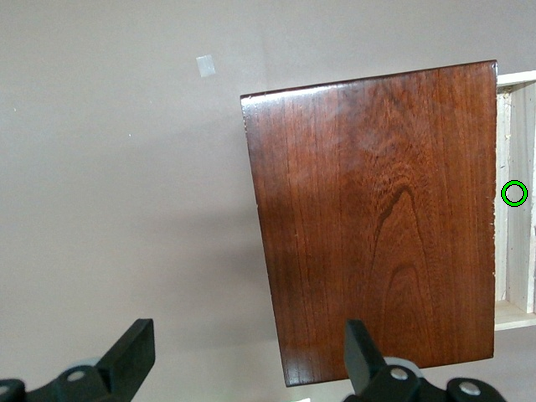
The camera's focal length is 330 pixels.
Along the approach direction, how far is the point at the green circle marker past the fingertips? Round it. About 27 cm.
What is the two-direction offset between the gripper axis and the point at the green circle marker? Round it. Right 33 cm, then up 5 cm.
